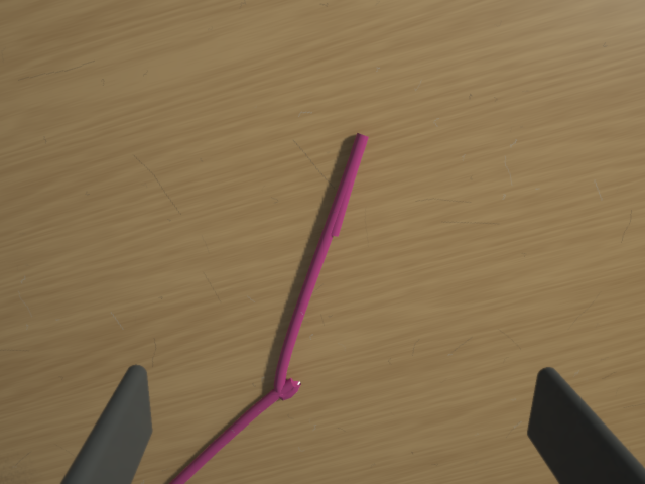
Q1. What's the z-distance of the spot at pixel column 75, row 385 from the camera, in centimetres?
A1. 22.5 centimetres.

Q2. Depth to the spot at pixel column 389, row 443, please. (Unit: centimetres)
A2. 24.5 centimetres.

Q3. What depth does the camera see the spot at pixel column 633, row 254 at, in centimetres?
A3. 22.6 centimetres.

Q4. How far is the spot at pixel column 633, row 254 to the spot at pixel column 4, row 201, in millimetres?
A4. 273 millimetres.

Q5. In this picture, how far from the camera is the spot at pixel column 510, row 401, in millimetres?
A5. 243 millimetres.

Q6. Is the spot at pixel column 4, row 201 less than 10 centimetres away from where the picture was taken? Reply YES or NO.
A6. NO.

